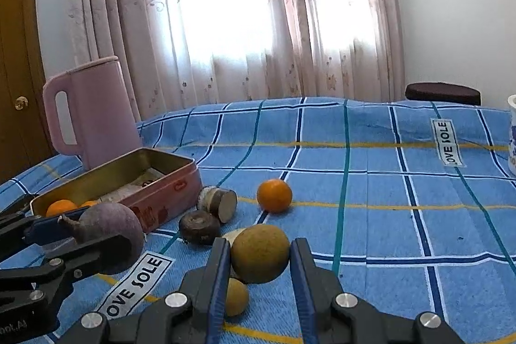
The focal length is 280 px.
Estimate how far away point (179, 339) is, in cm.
6.4
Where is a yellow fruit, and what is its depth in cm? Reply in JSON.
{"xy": [260, 250], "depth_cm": 11.3}
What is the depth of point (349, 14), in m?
1.730
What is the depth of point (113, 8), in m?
0.891
